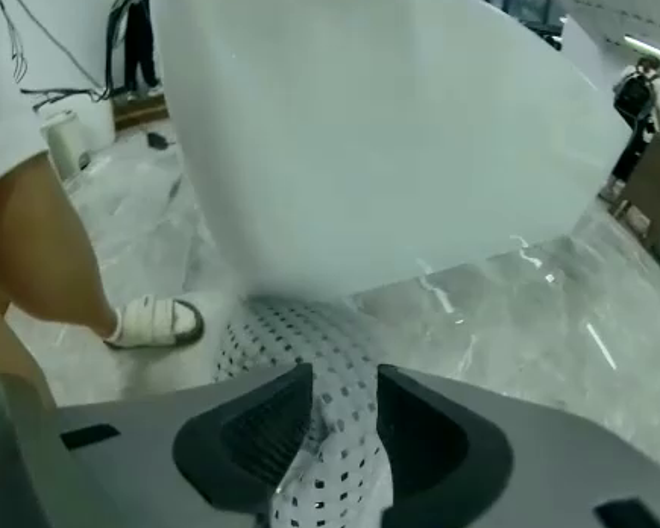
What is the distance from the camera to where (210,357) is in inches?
16.92

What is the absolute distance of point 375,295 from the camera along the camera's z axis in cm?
56.4

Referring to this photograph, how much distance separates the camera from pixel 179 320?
44.6cm

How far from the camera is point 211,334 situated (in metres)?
0.46
